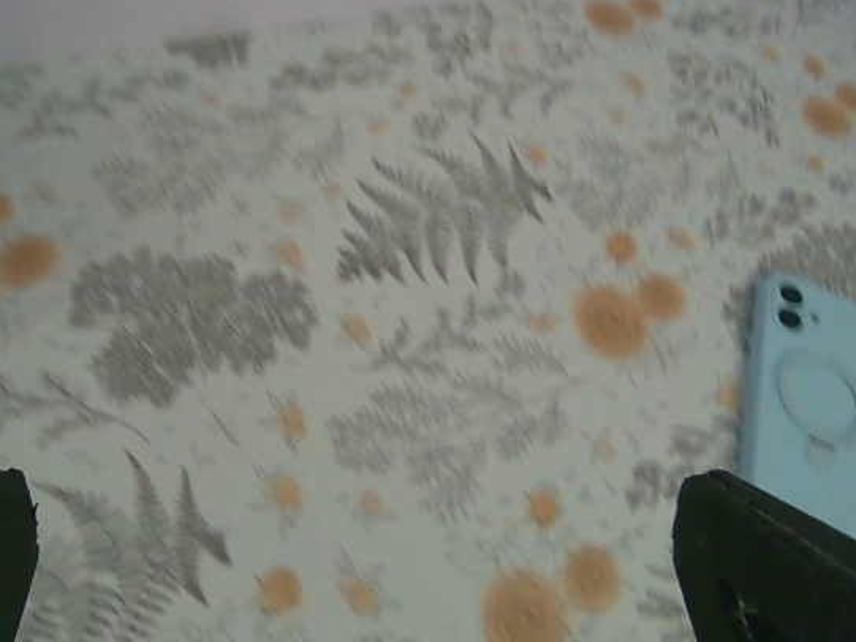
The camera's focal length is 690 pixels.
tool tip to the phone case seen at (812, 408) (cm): 39.4
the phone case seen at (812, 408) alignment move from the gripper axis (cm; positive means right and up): (26.1, -16.7)
